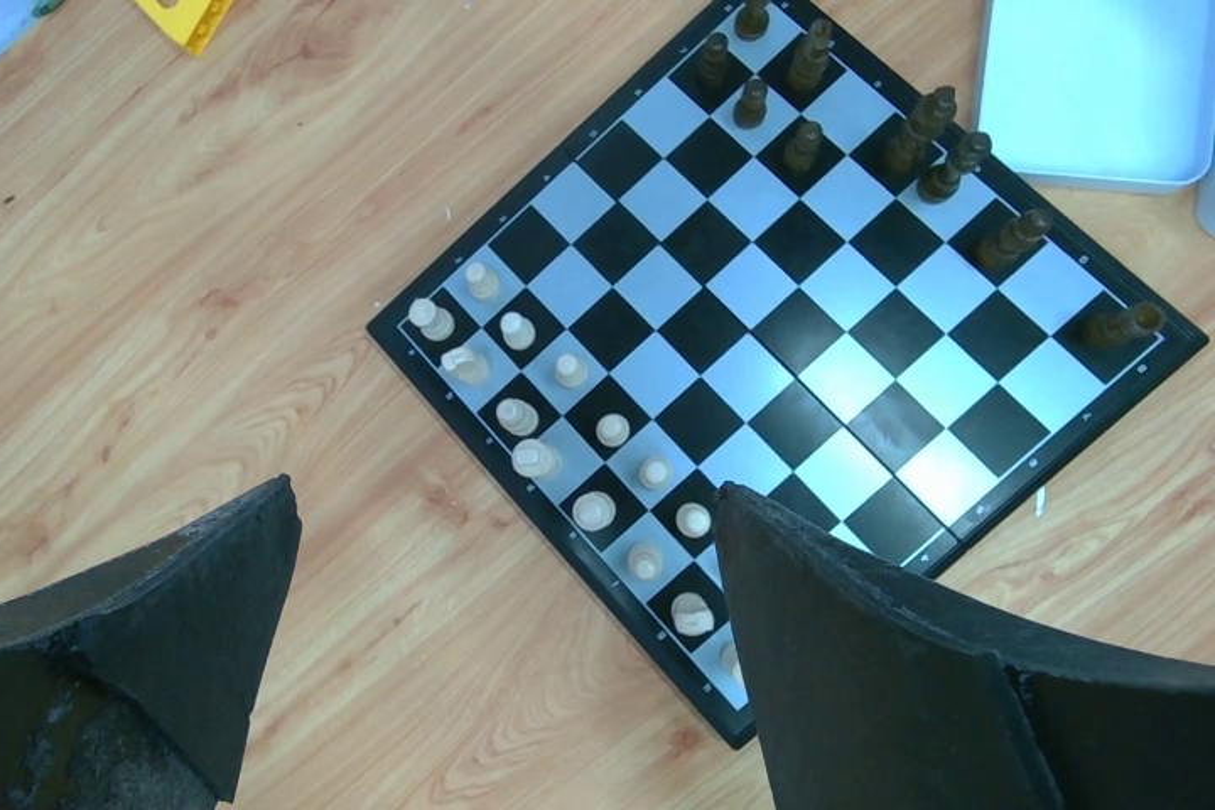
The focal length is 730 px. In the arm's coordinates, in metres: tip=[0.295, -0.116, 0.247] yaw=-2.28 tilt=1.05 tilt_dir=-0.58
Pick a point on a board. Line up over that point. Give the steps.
Board: pixel (844, 372)
Where the gripper would land: (598, 512)
Error right in the picture ≈ 0.117 m
Error up in the picture ≈ 0.068 m
Picture right, in the arm's axes = (cos(yaw), sin(yaw)) = (cos(-2.28), sin(-2.28)) = (-0.651, -0.759)
Picture up, in the arm's axes = (-sin(yaw), cos(yaw)) = (0.759, -0.651)
Move = error right × picture right + error up × picture up = 0.117 × (-0.651, -0.759) + 0.068 × (0.759, -0.651) = (-0.025, -0.133) m
Target = tip + move = (0.295, -0.116) + (-0.025, -0.133) = (0.270, -0.249) m
Distance to move = √((-0.025)² + (-0.133)²) = 0.135 m
Lined up before the move (within 0.02 m)? 0.135 ≥ 0.02, so no
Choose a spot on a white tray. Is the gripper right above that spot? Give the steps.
White tray: pixel (1097, 66)
Where the gripper would land: (598, 512)
Error right in the picture ≈ 0.246 m
Error up in the picture ≈ 0.220 m
Picture right, in the arm's axes = (cos(yaw), sin(yaw)) = (cos(-2.28), sin(-2.28)) = (-0.651, -0.759)
Picture up, in the arm's axes = (-sin(yaw), cos(yaw)) = (0.759, -0.651)
Move = error right × picture right + error up × picture up = 0.246 × (-0.651, -0.759) + 0.220 × (0.759, -0.651) = (0.007, -0.330) m
Target = tip + move = (0.295, -0.116) + (0.007, -0.330) = (0.302, -0.446) m
Distance to move = √(0.007² + (-0.330)²) = 0.330 m
Lined up (within 0.02 m)? 0.330 ≥ 0.02, so no
